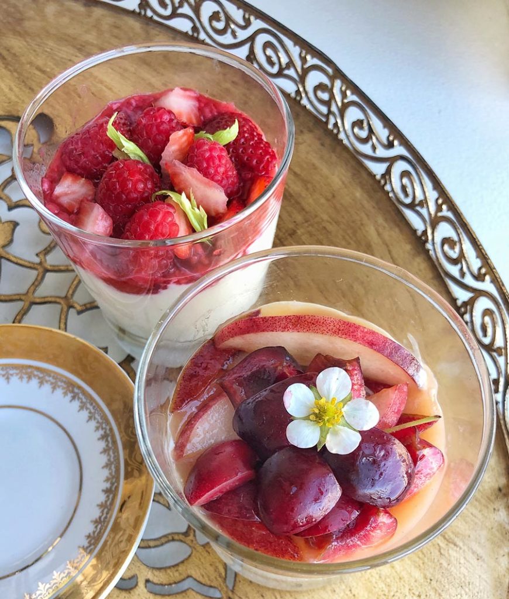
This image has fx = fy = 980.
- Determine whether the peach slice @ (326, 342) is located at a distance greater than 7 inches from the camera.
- yes
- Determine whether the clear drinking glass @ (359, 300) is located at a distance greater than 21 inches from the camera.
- no
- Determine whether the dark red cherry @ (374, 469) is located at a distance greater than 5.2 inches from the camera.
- yes
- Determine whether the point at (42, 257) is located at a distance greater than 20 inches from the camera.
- no
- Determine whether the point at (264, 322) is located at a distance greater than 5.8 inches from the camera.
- yes
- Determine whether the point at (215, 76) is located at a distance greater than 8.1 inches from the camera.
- yes
